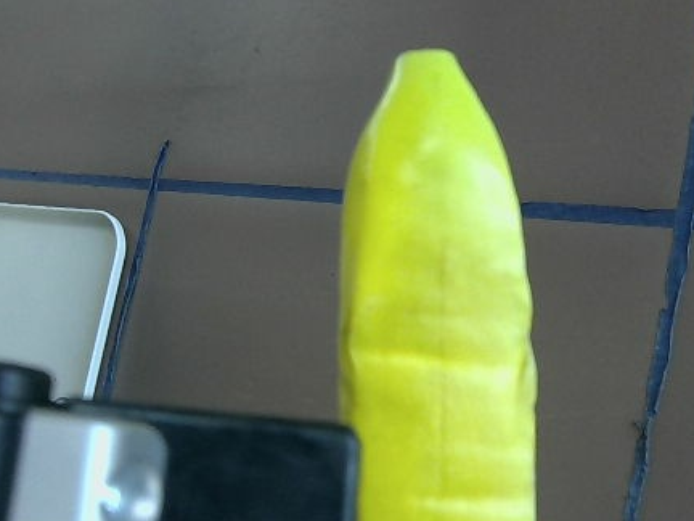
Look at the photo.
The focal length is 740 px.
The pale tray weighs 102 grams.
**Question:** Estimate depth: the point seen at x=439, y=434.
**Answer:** 4.7 inches.

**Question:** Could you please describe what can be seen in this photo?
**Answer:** A long yellow object with a tapered, blunt tip reaches up from the bottom edge, beside a black and silver part in the lower left. Behind them is a brownish-grey surface marked with strips of blue tape. Part of a pale tray is visible at the left edge.

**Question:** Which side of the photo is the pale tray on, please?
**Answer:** The left side

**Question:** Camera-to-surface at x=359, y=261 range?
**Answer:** 5.0 inches.

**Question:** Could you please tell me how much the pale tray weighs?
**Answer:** 102 grams

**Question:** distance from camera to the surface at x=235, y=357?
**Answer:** 20.6 inches.

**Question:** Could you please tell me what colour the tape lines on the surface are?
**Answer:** Dark blue

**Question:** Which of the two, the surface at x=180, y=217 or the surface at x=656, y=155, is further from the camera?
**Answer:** The surface at x=180, y=217.

